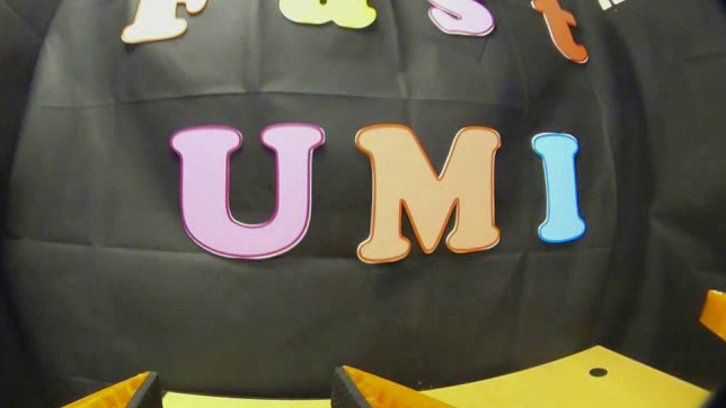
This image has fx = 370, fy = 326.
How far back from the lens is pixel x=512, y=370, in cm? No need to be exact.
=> Roughly 75cm from the viewpoint.
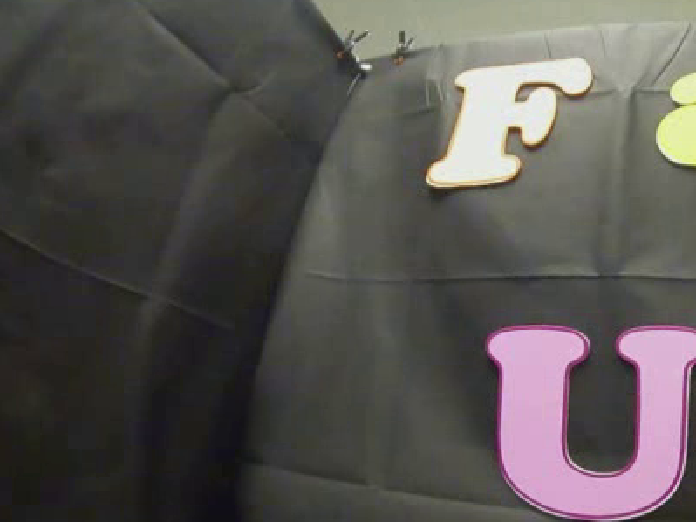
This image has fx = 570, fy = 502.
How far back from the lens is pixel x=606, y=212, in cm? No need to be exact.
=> Roughly 74cm from the viewpoint.
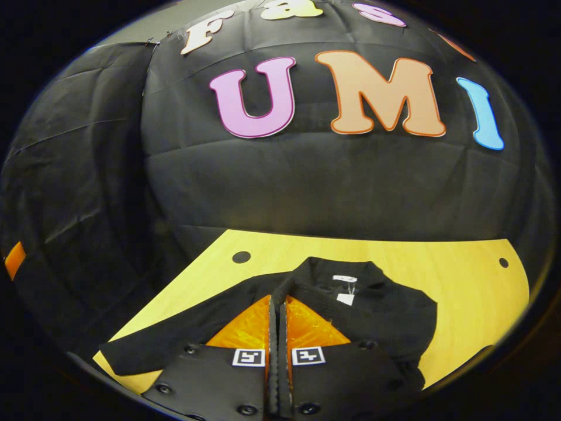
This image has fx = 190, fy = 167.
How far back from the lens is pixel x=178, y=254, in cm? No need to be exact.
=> Roughly 98cm from the viewpoint.
